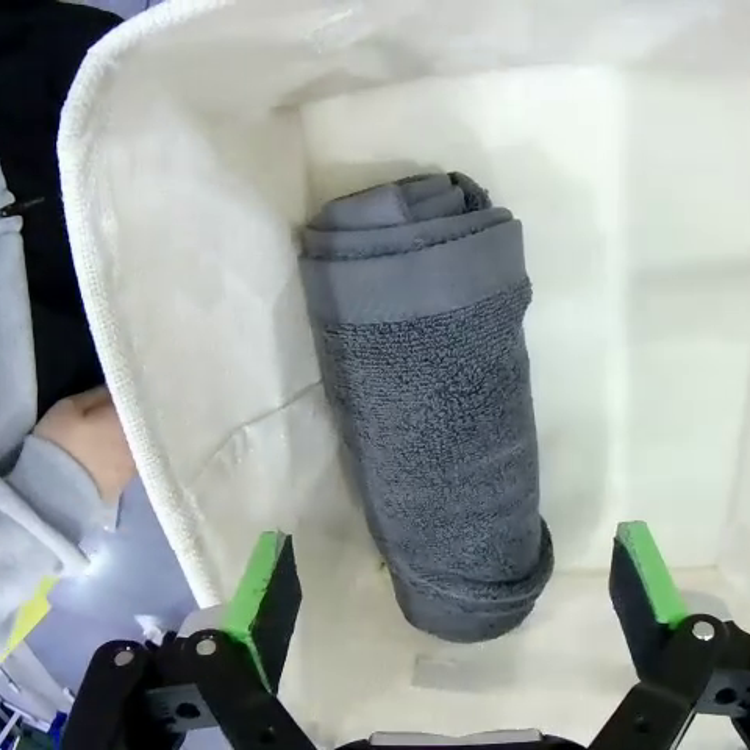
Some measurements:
In the real world, how wide is the grey roll (millimetres)? A rough figure will do.
About 75 mm.
Give me the range from the camera to the basket. Report lengths in millimetres. A rough figure will do.
I'd say 162 mm.
What's the depth to the grey roll (millimetres)? A rough figure will do.
200 mm, roughly.
